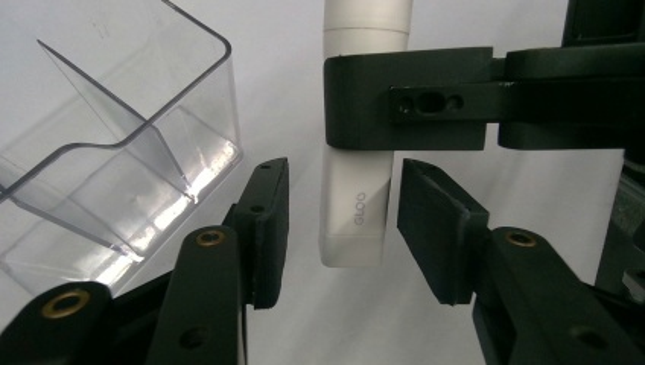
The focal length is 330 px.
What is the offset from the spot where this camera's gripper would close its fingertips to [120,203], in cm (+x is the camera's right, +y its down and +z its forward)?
(-8.7, 0.6, 1.4)

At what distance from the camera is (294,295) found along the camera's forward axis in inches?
7.09

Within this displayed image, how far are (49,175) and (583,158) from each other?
32.2cm

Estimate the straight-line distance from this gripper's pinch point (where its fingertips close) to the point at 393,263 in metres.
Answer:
0.10

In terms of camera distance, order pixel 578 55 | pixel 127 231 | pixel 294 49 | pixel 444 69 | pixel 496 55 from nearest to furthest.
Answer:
pixel 578 55
pixel 444 69
pixel 127 231
pixel 294 49
pixel 496 55

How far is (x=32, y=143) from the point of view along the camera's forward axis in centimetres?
18.7

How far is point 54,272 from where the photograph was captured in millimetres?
118

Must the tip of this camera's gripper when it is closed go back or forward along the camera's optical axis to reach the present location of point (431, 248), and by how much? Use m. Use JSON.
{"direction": "back", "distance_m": 0.022}

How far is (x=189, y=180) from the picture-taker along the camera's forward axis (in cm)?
16.4

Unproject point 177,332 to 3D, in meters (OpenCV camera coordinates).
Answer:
(-0.021, 0.022, 0.048)

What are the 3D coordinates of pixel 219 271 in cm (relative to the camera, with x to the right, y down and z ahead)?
(-1.9, 1.7, 6.2)

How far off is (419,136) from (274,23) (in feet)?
0.70

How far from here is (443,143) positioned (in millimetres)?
81

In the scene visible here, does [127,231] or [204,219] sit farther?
[204,219]

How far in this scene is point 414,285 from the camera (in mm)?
194

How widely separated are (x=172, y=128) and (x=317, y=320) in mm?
121

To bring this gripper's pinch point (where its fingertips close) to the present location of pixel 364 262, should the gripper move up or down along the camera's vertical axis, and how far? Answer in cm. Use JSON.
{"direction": "down", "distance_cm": 2.4}

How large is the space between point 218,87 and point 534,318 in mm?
125

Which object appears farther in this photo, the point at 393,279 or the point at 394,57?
the point at 393,279

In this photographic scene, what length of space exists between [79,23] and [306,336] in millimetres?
176

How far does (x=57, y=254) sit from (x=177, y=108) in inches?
2.56

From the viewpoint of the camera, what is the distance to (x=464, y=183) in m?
0.23

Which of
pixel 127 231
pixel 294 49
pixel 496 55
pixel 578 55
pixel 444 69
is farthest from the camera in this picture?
pixel 496 55

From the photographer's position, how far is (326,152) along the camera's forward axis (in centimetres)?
9.9

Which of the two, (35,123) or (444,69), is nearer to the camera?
(444,69)

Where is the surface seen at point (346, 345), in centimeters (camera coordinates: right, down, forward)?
(1.2, 8.7, 17.5)

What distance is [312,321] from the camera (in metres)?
0.18
